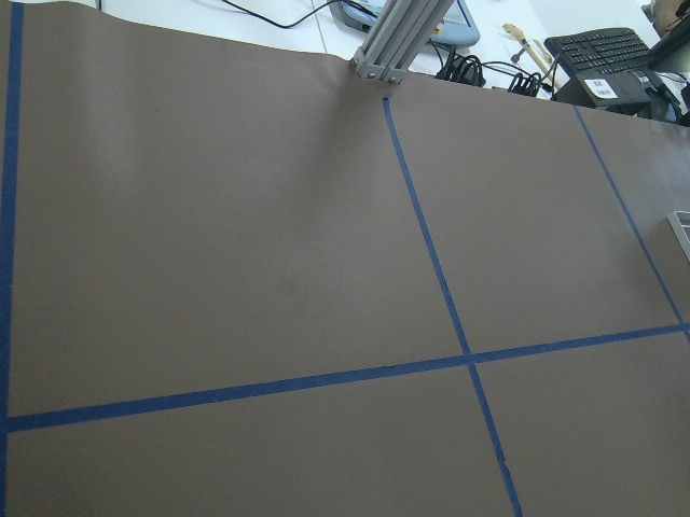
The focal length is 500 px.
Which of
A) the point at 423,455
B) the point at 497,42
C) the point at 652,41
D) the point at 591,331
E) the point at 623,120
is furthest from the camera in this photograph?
the point at 652,41

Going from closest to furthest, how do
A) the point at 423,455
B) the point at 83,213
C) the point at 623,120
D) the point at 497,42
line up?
the point at 83,213 → the point at 423,455 → the point at 623,120 → the point at 497,42

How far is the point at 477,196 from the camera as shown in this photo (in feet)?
2.089

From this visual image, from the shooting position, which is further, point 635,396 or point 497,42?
point 497,42

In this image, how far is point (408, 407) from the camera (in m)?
0.460

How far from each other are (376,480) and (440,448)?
72 mm

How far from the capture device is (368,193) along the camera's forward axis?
559mm

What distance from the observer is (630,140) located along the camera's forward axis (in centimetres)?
88.5

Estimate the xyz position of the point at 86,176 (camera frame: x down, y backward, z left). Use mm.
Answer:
(-73, -429, 222)

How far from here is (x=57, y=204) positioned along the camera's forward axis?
407 mm

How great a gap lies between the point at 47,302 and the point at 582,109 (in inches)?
33.35

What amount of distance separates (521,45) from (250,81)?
29.97 inches

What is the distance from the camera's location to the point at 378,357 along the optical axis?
47.0cm

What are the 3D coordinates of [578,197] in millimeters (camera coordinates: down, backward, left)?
(-94, -733, -341)

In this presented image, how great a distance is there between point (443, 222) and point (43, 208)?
404 mm

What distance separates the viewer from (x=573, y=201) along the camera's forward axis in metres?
0.722

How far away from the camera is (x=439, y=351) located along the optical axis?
1.648 feet

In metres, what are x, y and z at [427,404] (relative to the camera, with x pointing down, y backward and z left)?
(0.134, -0.470, -0.077)

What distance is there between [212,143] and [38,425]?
29.1 cm

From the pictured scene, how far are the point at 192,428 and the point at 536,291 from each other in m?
0.423

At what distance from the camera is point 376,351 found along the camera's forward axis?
1.549 feet

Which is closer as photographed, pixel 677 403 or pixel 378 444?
pixel 378 444

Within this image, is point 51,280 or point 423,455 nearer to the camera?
point 51,280
